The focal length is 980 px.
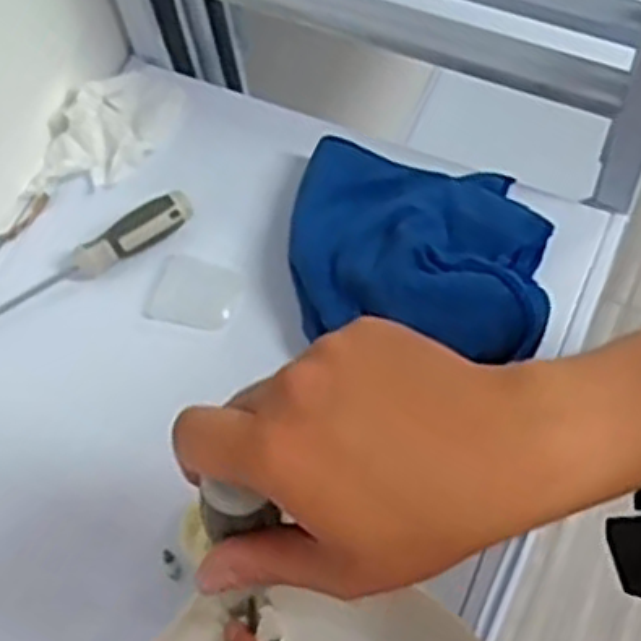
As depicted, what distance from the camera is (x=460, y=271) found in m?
0.606

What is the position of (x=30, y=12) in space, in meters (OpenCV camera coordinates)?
(-0.206, -0.220, 0.698)

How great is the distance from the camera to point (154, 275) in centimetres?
69.0

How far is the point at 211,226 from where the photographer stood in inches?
27.42

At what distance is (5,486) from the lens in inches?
25.44

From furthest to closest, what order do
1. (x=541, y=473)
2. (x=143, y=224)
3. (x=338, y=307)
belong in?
(x=143, y=224) → (x=338, y=307) → (x=541, y=473)

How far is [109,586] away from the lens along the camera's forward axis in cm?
60.7

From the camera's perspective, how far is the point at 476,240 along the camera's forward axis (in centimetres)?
63.9

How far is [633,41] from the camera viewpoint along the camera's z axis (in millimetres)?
637

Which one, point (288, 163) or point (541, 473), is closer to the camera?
point (541, 473)

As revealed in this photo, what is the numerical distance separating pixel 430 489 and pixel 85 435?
0.377 metres

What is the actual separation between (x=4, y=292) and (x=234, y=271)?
169mm

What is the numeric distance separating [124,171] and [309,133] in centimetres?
14.0

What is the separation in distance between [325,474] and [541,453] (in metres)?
0.073

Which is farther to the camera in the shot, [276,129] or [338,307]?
[276,129]

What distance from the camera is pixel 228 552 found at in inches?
14.54

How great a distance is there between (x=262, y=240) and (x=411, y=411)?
0.381 m

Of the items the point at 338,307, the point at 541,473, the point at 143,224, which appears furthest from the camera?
the point at 143,224

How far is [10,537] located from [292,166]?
321 millimetres

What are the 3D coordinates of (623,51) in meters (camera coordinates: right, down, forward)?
(0.200, -0.177, 0.634)

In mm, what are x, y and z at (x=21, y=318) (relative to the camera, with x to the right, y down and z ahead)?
(-209, -1, 694)

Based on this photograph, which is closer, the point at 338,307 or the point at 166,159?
the point at 338,307

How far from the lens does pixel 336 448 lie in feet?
1.086
